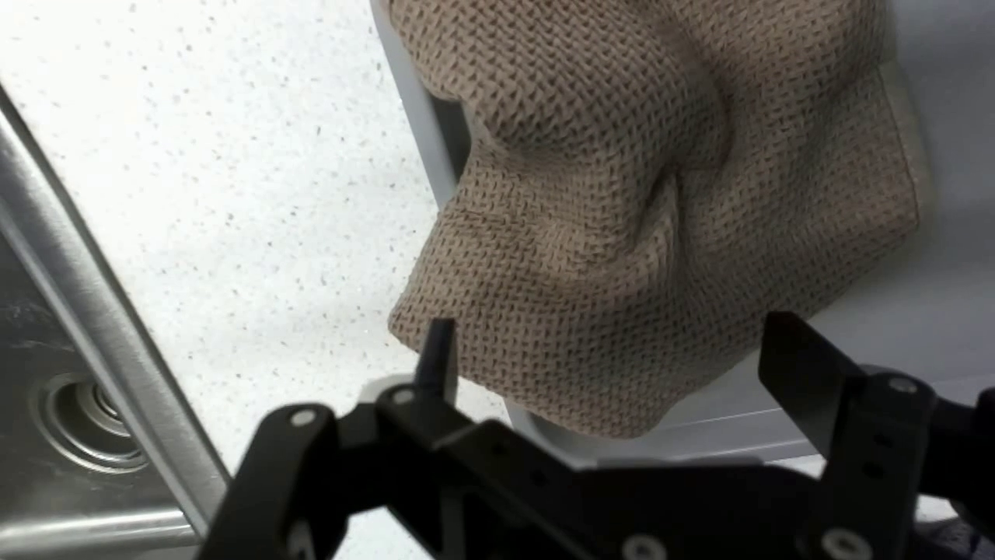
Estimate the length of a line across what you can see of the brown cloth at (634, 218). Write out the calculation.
True span ~ 19.4 cm
Edges: (438, 218), (919, 218)
Apparent span = 919 - 438 = 481 px
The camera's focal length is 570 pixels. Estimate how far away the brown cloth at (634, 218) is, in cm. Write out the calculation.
Depth = focal length * true span / apparent span = 570 * 19.4 / 481 = 23.0 cm
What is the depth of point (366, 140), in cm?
25.1
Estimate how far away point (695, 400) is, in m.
0.30
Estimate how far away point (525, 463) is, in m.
0.09
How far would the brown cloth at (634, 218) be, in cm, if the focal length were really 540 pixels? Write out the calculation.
Depth = focal length * true span / apparent span = 540 * 19.4 / 481 = 21.8 cm
